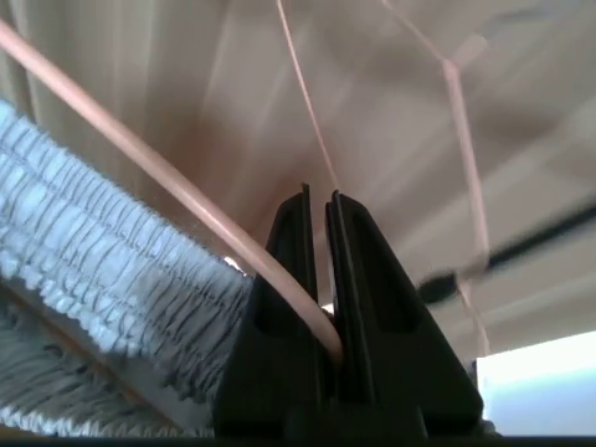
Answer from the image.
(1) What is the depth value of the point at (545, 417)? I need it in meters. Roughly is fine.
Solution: Maybe 1.02 meters.
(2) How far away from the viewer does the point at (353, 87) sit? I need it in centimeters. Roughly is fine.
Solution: Maybe 50 centimeters.
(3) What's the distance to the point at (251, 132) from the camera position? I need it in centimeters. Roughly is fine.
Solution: Around 59 centimeters.
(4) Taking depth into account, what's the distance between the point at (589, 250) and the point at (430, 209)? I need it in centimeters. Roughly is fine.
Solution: They're about 37 centimeters apart.
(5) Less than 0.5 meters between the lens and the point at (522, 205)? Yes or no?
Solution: no
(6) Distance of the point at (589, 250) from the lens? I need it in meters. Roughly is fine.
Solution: It's 0.79 meters away.
